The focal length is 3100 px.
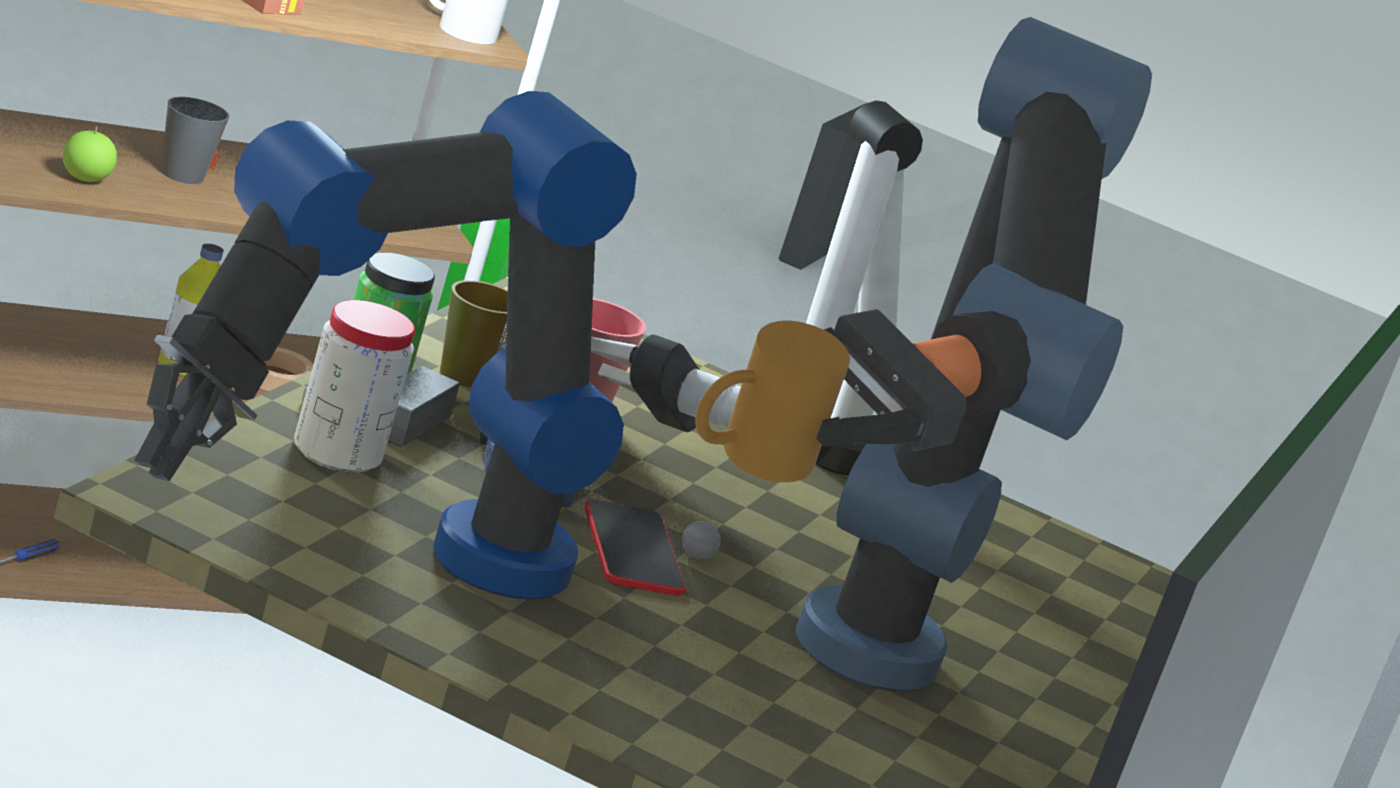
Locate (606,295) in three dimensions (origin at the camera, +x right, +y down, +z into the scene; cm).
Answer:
(-17.6, -18.5, 583.5)

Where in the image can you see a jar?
[355, 386]

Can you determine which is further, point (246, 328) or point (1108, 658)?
point (1108, 658)

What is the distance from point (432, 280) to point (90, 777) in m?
1.080

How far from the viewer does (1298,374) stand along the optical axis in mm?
6622

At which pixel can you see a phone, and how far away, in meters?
[634,547], 2.868 meters

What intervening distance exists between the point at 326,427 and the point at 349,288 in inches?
105.73

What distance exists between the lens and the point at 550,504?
2.719 metres

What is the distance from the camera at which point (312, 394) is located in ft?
9.304

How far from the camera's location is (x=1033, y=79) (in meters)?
2.584

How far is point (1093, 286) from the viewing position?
6.759 meters

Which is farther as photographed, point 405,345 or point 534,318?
point 405,345

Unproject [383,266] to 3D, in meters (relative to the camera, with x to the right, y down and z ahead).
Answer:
(-0.309, -0.124, 3.029)

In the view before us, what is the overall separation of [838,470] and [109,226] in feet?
8.388

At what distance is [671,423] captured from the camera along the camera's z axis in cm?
301.5

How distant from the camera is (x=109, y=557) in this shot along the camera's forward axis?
4.301 meters

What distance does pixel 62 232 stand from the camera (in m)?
5.340

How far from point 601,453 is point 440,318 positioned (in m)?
0.603

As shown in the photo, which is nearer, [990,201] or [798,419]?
[798,419]
